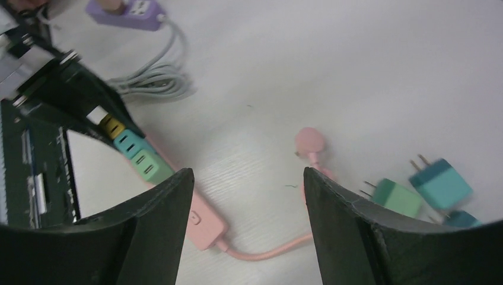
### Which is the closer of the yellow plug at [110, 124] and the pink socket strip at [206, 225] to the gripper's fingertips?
the pink socket strip

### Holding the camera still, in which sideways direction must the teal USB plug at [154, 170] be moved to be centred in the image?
right

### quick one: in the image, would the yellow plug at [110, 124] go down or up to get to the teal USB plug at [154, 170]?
down

